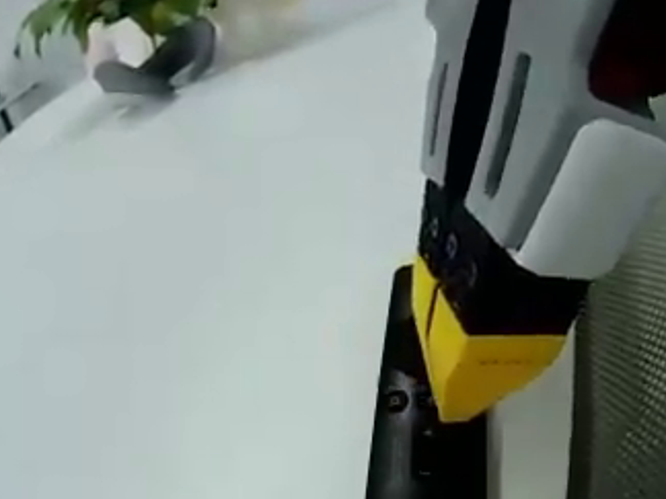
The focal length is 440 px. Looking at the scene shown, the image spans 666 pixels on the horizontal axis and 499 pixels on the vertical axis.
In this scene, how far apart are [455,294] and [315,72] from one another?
17.08 inches

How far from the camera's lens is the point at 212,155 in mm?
341

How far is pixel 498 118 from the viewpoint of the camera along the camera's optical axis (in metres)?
0.066

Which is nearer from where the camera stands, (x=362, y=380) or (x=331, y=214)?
(x=362, y=380)

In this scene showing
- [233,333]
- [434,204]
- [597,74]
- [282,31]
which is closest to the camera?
[597,74]

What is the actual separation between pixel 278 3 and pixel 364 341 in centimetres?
58.9

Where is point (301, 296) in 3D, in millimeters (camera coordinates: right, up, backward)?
(-15, -21, -200)

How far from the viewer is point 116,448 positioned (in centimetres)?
15.7

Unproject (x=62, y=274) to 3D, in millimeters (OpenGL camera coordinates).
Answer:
(-194, -4, -267)

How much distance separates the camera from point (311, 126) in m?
0.344

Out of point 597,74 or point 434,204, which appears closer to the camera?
point 597,74

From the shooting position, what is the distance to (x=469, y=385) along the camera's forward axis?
0.094 m

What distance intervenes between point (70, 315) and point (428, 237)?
0.225 meters

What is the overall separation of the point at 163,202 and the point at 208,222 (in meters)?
0.062

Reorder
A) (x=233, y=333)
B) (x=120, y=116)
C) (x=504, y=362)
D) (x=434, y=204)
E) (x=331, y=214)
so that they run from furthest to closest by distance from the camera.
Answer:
(x=120, y=116) > (x=331, y=214) > (x=233, y=333) > (x=434, y=204) > (x=504, y=362)

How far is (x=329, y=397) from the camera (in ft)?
0.517

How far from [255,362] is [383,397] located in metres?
0.063

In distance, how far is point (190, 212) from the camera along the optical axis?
0.279 m

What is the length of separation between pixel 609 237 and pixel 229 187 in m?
0.263

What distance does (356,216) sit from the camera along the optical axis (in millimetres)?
240

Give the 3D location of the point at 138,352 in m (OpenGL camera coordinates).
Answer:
(-0.097, -0.044, -0.195)

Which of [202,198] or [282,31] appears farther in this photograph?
[282,31]

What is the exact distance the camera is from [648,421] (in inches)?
4.61
